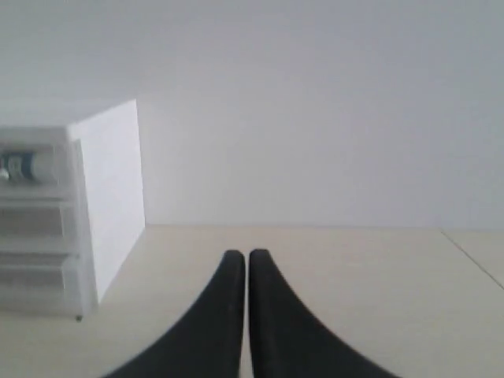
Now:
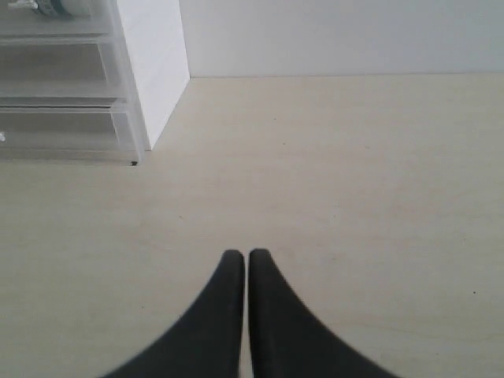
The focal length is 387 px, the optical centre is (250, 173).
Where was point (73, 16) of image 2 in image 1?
[41, 183]
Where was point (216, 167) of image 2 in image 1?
[161, 324]
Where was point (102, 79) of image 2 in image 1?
[59, 236]
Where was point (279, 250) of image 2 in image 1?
out of view
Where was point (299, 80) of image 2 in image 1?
[247, 230]
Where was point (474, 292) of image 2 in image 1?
out of view
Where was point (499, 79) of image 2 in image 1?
[420, 235]
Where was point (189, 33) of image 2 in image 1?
[148, 186]
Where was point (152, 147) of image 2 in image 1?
[100, 300]
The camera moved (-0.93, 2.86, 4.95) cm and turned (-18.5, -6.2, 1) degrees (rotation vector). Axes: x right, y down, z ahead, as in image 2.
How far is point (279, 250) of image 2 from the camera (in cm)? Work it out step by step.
Same point in image 1: out of view, so can't triangulate
Depth ≈ 32.4 cm
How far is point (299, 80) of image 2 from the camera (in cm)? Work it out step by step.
Same point in image 1: (247, 230)
Lens distortion: small
Without the rotation = (247, 230) rotated by (18.5, 6.2, -1) degrees = (289, 103)
Disparity in y = 103 − 80 = 23 px
Pixels from centre = 103 − 173 = -70 px
Depth = (focal length × move down − pixels from centre × move ahead) ÷ disparity = (387 × 2.86 − (-70) × 4.95) ÷ 23 = (1106.82 − (-346.5)) ÷ 23 = 1453.32 ÷ 23 = 63.2 cm
